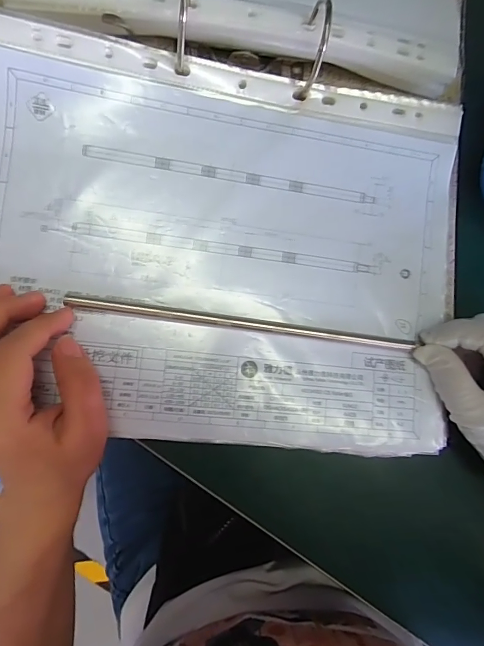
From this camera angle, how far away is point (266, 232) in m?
0.261

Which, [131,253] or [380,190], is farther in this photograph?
[380,190]

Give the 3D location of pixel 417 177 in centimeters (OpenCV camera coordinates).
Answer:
(12.0, -10.0, 27.6)

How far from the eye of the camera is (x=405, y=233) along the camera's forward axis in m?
0.277

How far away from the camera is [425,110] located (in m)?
0.271

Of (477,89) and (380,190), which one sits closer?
(380,190)

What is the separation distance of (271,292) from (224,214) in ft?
0.189

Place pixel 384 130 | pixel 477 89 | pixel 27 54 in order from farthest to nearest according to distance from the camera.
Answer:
1. pixel 477 89
2. pixel 384 130
3. pixel 27 54

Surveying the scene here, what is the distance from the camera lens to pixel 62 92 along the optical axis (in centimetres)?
24.1

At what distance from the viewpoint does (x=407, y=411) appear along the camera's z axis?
0.876 feet

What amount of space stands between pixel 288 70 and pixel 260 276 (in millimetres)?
158

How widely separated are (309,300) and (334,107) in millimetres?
130

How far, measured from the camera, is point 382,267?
0.274 meters

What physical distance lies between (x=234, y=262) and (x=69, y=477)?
15.7cm

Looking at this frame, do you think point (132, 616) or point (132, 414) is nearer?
point (132, 414)

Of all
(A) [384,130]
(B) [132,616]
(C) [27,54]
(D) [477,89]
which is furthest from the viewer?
(D) [477,89]

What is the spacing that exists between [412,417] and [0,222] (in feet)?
0.929

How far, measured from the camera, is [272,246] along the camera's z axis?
262mm

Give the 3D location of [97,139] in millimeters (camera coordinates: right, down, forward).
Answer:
(-88, -112, 247)

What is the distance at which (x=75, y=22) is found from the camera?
0.841 ft

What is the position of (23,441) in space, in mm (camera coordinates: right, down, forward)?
(-106, 57, 196)

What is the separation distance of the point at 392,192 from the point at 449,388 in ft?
0.444

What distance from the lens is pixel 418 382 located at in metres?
0.270
